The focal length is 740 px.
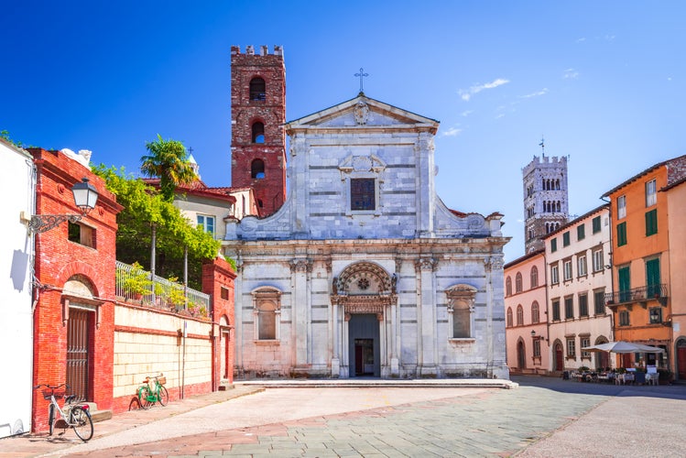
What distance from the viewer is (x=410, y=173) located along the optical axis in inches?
1642

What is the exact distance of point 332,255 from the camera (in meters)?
40.6

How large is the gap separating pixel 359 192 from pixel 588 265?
1910 cm

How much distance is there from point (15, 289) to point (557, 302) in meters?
48.4

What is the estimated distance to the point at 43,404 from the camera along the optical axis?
47.5 feet

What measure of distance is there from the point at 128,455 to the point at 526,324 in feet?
179

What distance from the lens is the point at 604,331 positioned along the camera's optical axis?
48.2m

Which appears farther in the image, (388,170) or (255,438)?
(388,170)

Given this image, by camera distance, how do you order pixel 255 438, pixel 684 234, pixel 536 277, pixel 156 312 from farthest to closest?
1. pixel 536 277
2. pixel 684 234
3. pixel 156 312
4. pixel 255 438

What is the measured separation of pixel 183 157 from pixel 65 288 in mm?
20975

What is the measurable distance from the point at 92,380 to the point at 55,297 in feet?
8.94

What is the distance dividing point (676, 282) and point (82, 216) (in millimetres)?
33478

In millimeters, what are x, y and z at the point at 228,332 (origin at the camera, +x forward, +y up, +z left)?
(31781, -4452, 4903)

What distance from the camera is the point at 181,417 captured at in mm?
18922

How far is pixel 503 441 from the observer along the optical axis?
1380cm

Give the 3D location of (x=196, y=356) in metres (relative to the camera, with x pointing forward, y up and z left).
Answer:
(26.59, -4.58, 5.25)

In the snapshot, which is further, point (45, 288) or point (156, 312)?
point (156, 312)

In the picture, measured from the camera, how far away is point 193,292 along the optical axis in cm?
2647

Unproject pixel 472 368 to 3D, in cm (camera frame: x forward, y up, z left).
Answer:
(3994, -752, -695)

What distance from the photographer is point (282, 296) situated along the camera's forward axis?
40.6 meters

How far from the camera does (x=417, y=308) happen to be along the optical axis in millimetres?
40375

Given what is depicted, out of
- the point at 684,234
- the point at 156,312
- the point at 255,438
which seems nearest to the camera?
the point at 255,438

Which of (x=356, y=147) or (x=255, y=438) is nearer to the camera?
(x=255, y=438)
